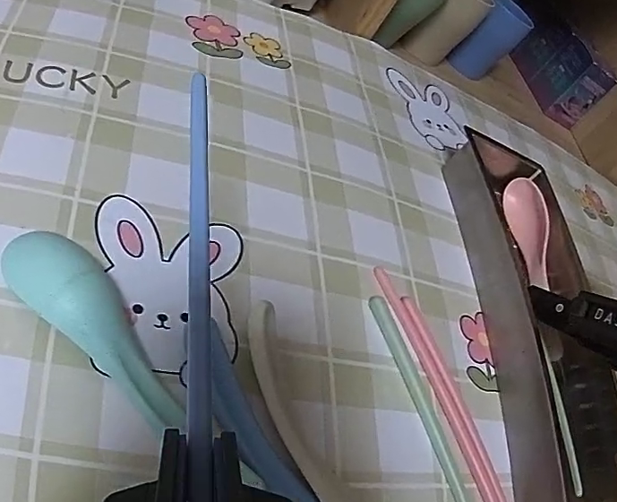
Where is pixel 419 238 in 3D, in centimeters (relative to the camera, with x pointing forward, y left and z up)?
(35.6, -7.3, 0.9)

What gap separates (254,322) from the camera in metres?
0.255

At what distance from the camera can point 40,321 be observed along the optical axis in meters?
0.203

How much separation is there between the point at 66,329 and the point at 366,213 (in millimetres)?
201

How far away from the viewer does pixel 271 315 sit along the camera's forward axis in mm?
263

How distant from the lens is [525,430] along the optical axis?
0.289 m

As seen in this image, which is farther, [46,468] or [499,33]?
[499,33]

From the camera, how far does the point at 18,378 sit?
0.186 metres

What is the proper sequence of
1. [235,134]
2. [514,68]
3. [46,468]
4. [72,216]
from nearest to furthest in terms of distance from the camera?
[46,468] < [72,216] < [235,134] < [514,68]

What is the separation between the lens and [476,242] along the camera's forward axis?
368mm

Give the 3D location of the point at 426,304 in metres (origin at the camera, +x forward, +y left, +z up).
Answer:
(0.325, -0.072, -0.031)

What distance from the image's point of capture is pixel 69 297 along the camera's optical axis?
19.9cm

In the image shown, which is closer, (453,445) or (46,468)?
(46,468)

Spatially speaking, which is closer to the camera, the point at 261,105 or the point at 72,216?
the point at 72,216

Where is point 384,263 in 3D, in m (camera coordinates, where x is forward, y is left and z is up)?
(0.325, -0.045, -0.007)

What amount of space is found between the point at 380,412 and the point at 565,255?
0.219 meters

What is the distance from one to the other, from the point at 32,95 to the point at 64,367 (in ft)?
0.520

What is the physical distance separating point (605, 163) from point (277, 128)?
55.0 cm

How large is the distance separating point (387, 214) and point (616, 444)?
0.710ft

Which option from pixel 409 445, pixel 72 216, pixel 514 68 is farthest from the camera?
pixel 514 68

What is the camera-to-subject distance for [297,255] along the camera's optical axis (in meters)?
0.294

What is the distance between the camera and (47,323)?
204 mm

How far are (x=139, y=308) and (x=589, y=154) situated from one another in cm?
69.3
